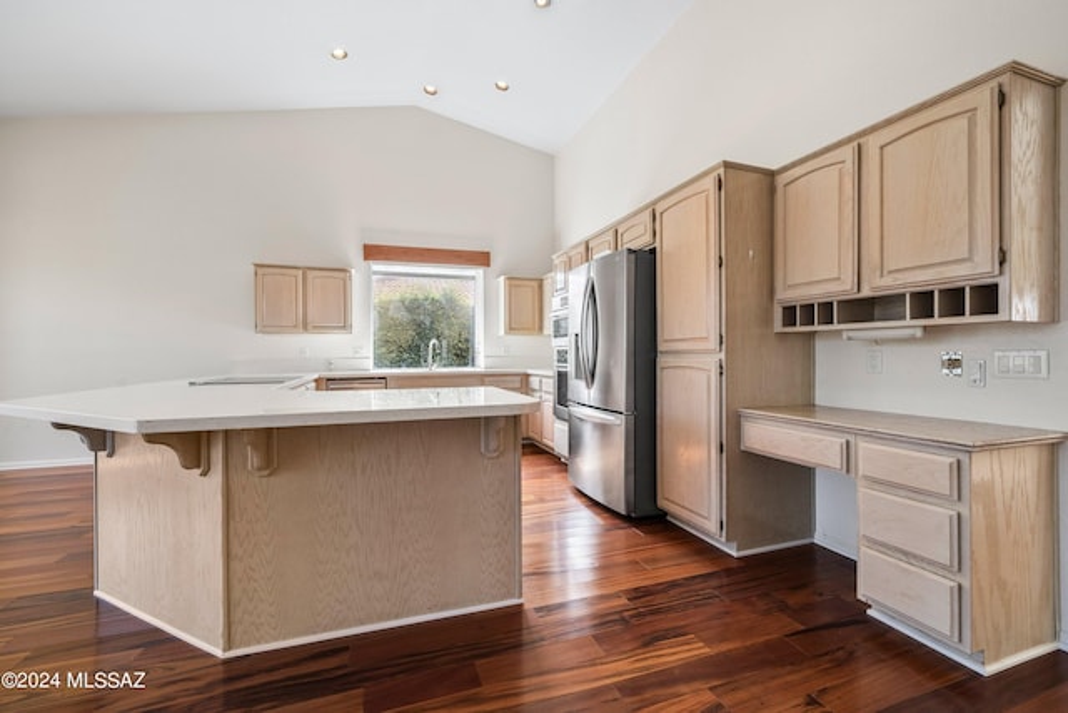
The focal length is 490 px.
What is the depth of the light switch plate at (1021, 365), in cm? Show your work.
Endpoints: (994, 364), (1048, 364)
True size ~ 20.4 cm
Size in the image = 1048 - 994 = 54 px
Distance = focal length * true size / size in the image = 490 * 20.4 / 54 = 185.1 cm
